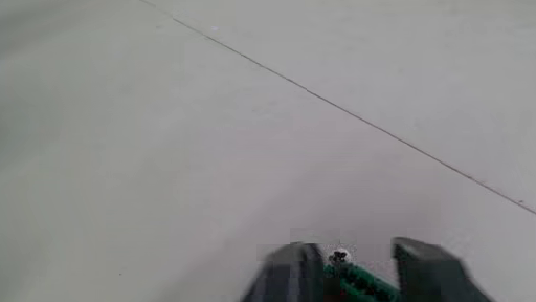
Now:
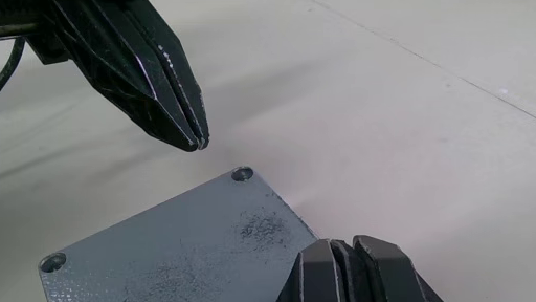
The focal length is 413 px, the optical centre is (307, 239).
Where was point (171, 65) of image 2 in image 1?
moved
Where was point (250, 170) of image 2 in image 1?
moved
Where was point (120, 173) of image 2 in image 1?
out of view
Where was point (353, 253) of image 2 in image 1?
on the gripper
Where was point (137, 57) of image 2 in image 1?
moved
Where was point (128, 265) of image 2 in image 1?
out of view
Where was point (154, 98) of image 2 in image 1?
moved
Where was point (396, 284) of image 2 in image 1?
on the gripper
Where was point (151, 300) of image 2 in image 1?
out of view
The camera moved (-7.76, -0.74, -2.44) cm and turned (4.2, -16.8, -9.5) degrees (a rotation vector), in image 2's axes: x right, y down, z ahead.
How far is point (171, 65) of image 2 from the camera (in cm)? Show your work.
In image 1: it moved, so can't triangulate
Depth by eye: about 13.9 cm
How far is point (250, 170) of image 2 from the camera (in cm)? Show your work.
In image 1: it moved, so can't triangulate
Depth by eye: about 14.9 cm
